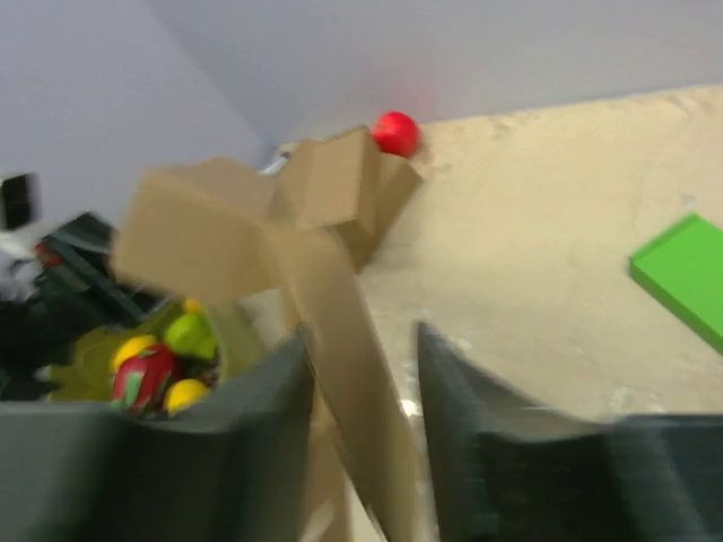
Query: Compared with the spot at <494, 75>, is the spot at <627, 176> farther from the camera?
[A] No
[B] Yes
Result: A
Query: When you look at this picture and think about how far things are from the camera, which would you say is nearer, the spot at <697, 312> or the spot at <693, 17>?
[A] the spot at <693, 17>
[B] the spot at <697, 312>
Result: B
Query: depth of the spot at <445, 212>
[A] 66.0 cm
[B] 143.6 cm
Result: A
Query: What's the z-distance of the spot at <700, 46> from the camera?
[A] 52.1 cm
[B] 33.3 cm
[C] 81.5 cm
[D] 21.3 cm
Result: A
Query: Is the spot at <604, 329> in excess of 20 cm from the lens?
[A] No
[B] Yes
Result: B
